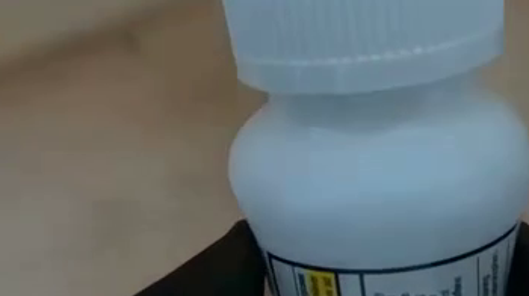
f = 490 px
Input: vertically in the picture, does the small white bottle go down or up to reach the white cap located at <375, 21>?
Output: up
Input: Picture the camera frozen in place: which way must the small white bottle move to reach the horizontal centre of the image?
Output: left
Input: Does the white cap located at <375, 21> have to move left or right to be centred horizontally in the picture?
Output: left
